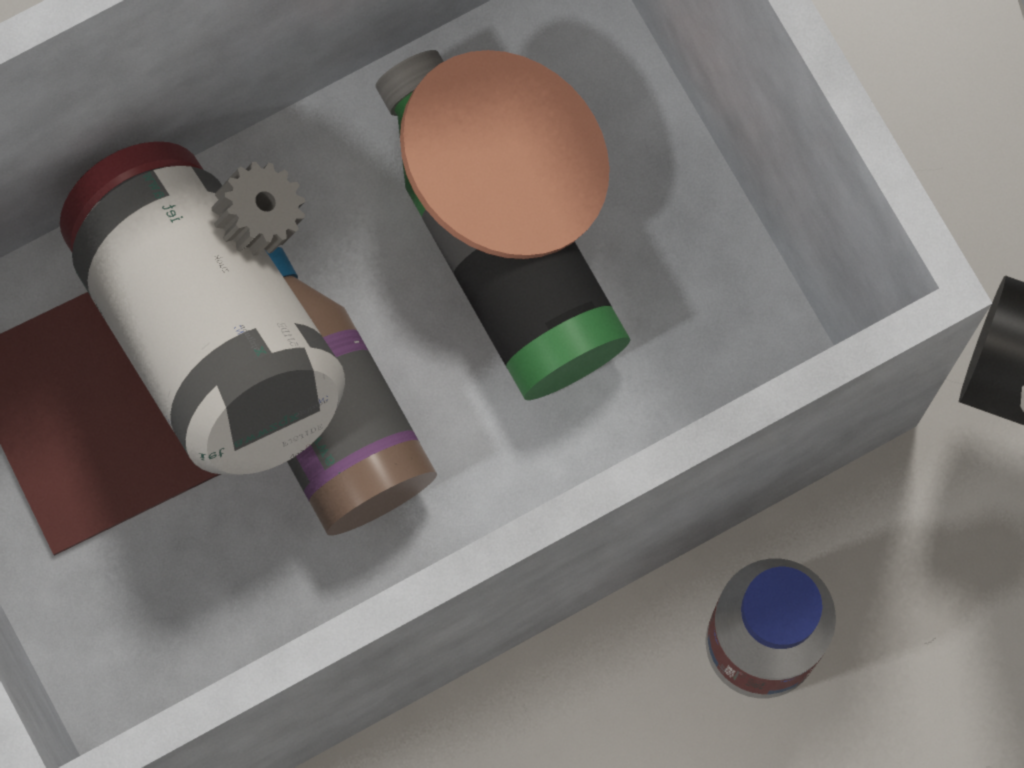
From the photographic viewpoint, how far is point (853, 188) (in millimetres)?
1253

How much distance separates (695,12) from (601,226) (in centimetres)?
12.1

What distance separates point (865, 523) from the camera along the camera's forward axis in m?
1.413

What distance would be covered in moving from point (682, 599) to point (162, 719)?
30.1cm

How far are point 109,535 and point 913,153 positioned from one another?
373 millimetres

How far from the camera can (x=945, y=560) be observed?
1.410 metres

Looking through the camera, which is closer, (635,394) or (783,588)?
(783,588)

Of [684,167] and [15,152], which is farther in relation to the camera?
[684,167]

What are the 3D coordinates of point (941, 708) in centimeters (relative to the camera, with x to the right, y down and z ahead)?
(17.5, 13.2, 139.7)

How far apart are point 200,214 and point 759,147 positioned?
8.82 inches

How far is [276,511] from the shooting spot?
4.624 ft

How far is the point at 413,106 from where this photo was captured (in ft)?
4.523

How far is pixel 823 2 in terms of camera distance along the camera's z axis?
1.460m

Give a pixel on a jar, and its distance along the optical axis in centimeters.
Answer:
(199,312), 130.8 centimeters

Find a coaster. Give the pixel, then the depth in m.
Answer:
(504, 154), 1.388 m

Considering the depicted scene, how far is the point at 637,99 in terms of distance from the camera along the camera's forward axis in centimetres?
144.7

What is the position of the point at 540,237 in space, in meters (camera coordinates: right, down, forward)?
(0.011, -0.059, 1.380)

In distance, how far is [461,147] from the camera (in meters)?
1.381

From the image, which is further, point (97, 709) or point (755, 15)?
point (97, 709)
